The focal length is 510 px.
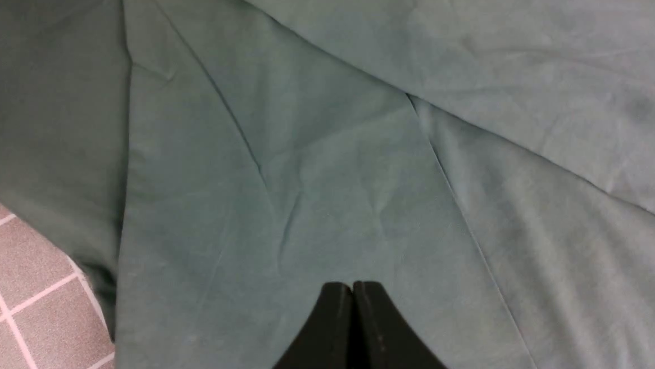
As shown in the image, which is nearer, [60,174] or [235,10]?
[60,174]

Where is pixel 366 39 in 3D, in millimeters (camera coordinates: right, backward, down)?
(25, -333, -94)

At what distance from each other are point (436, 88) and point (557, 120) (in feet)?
0.26

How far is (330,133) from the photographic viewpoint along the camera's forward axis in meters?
0.31

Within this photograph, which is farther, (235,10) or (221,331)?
(235,10)

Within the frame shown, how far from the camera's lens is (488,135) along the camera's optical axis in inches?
12.38

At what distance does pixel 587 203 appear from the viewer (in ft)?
0.99

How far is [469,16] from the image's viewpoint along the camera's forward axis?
339 mm

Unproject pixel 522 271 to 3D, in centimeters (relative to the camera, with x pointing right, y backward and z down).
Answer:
(11.1, -29.0, 5.0)

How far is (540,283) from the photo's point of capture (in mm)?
288

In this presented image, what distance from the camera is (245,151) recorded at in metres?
0.31

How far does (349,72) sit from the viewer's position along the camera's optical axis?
12.81 inches

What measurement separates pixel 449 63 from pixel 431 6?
4.4 cm

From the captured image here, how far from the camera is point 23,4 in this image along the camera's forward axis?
1.087 feet

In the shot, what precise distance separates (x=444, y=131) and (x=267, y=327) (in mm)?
157

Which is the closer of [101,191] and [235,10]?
[101,191]

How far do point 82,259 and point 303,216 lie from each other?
0.12 m

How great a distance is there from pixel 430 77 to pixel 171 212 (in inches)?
7.02

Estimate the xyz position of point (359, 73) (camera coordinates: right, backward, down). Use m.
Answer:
(0.020, -0.325, -0.071)

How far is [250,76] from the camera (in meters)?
0.32

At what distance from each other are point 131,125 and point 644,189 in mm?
311
